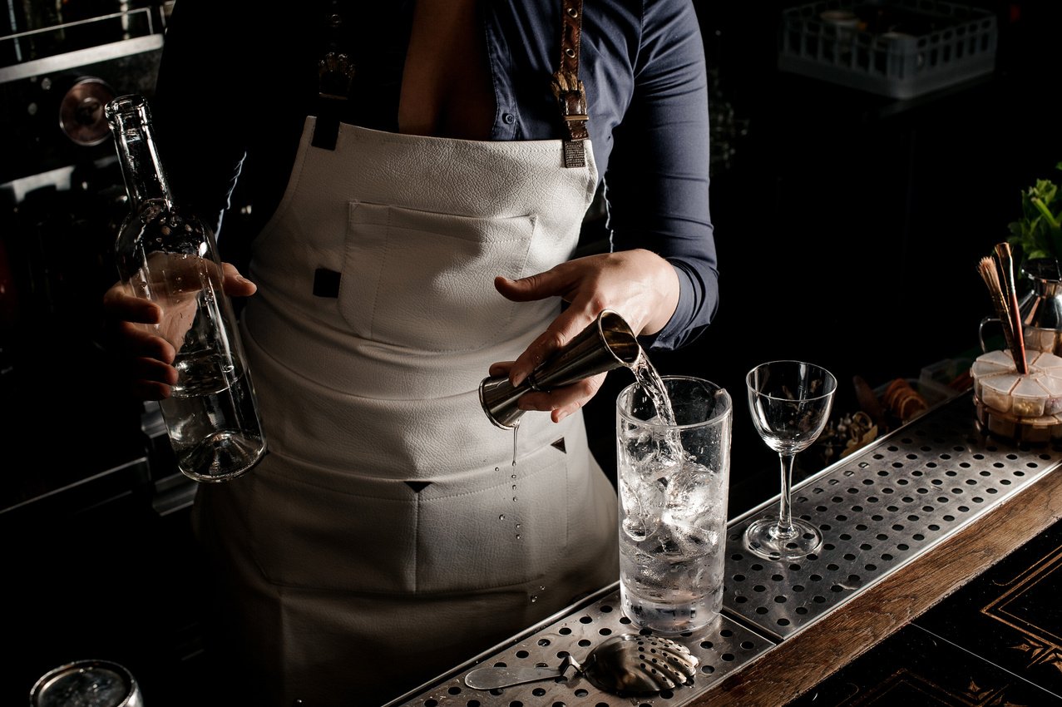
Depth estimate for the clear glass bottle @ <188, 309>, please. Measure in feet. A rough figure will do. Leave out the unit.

4

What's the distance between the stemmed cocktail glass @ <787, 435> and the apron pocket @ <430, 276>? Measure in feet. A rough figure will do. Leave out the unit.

1

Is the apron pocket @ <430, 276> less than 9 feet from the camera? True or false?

true

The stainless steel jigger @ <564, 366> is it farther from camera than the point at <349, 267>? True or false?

false

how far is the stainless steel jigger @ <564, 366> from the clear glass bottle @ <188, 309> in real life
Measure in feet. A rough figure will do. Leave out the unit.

1

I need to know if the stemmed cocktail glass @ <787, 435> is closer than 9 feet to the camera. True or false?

true

